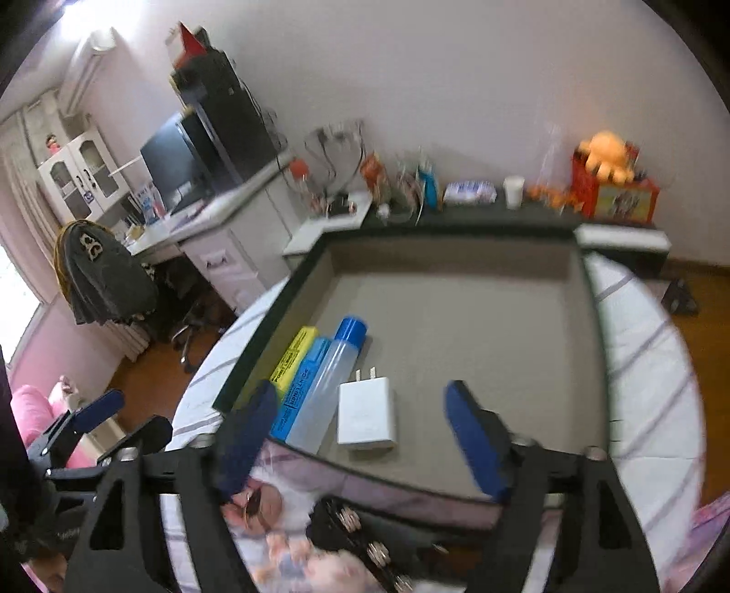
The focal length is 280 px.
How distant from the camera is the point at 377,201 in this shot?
1.072m

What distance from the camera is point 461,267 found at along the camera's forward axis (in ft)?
0.924

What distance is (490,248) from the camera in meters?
0.255

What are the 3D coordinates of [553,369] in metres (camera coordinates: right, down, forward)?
(0.154, 0.045, 0.183)

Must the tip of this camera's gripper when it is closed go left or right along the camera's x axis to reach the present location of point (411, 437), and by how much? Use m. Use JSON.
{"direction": "right", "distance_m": 0.037}

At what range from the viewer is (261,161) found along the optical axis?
3.106 ft

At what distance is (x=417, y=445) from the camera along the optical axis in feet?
0.612

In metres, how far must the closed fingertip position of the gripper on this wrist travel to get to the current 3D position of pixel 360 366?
0.120

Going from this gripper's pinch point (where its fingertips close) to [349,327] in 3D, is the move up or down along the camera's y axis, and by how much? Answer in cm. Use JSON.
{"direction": "up", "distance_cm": 2.4}

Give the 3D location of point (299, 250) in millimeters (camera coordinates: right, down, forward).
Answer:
(-229, -231, 1016)

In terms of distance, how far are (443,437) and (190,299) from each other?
1513mm

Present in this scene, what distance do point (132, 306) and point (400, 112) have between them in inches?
53.32

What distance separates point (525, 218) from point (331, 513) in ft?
3.145

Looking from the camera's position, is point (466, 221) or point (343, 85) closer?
point (466, 221)

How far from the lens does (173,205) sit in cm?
141.9

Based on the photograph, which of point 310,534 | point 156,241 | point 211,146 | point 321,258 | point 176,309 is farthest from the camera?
point 176,309

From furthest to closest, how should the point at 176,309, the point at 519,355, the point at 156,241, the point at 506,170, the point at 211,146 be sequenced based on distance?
the point at 176,309 → the point at 156,241 → the point at 506,170 → the point at 211,146 → the point at 519,355

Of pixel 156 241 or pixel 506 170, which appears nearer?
pixel 506 170

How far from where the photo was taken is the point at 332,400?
222 mm

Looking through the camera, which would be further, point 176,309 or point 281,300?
point 176,309

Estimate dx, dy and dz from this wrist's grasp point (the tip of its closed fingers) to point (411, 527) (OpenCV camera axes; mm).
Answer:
(32, 101, 10)

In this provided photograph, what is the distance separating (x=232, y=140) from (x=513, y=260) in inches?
39.65

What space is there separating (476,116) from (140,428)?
1133mm

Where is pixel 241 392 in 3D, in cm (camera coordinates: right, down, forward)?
(-10.6, 7.1, 22.7)

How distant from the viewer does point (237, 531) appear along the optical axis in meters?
0.169

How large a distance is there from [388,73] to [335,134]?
0.339 meters

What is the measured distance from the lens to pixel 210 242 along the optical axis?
85.6 centimetres
